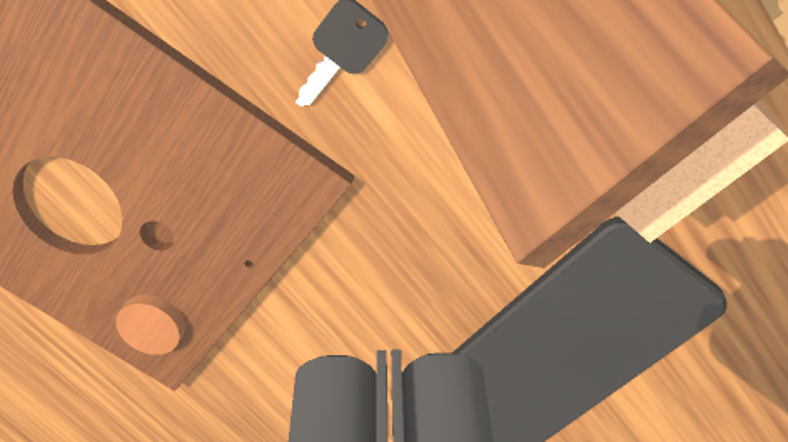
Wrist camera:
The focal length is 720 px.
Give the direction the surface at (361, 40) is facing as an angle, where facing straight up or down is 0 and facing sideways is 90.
0°

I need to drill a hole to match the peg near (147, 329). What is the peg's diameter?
0.032 m

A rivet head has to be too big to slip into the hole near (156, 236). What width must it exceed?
0.017 m

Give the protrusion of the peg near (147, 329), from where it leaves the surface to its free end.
0.007 m

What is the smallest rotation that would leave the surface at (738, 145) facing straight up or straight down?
0°

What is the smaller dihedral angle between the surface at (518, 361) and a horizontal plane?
0°

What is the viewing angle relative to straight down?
34°

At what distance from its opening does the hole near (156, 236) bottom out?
0.007 m

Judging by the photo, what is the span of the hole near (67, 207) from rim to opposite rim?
0.053 m

